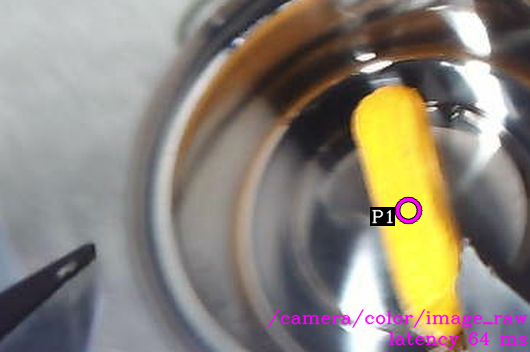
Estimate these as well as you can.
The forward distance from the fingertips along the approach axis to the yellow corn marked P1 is 6.9 inches.
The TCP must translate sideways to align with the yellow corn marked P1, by 2.5 inches right.
